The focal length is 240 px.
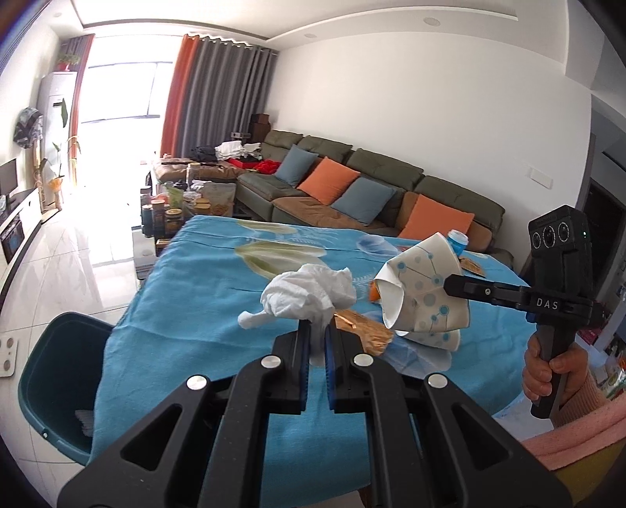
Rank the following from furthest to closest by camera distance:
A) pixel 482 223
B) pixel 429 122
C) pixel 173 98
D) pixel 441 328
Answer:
pixel 173 98 → pixel 429 122 → pixel 482 223 → pixel 441 328

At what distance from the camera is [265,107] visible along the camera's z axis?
336.0 centimetres

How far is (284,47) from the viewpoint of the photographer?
2713mm

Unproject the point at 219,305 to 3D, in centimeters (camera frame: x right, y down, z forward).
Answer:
(-11.0, 6.2, 25.9)

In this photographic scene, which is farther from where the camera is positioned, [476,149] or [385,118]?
[385,118]

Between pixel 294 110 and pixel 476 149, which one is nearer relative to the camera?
pixel 476 149

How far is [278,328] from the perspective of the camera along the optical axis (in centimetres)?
25.1

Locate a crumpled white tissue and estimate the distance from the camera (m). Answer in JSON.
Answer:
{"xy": [309, 293], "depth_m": 0.111}

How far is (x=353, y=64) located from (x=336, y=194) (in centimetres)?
165.4

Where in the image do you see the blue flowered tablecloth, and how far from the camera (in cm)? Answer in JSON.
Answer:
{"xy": [187, 312], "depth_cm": 23.3}

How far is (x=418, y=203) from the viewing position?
1.54m

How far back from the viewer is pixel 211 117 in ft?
9.64

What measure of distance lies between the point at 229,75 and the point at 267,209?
8.466ft

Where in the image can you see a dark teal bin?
(58, 375)

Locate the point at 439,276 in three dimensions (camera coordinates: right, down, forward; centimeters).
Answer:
(10.8, 2.1, 18.8)

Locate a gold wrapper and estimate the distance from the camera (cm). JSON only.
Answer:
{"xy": [364, 328], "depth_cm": 24.9}

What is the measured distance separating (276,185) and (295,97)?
1.68 metres

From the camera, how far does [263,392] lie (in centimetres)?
6.4

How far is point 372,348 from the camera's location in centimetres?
22.9

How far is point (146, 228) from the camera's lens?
0.98m

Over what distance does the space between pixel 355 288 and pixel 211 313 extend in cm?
21.4
